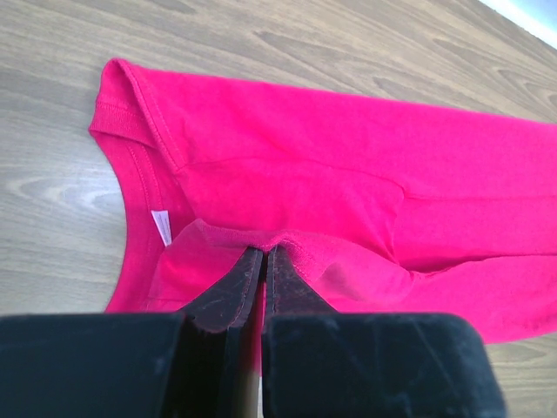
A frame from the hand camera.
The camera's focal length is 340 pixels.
Which of pixel (86, 281) and pixel (385, 55) is at the greater distance from the camera?
Pixel (385, 55).
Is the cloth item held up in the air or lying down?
It is lying down on the surface, with part of it bunched up at the gripper tips.
Which of pixel (483, 337) or the white label at pixel (162, 227) is the shorter distance from the camera?
The white label at pixel (162, 227).
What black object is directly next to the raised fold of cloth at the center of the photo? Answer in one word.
Gripper
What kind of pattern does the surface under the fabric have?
It has a wood-grain pattern with streaks and swirls.
Is the gap between the camera and pixel (531, 70) smaller than 30 centimeters?
Nope.
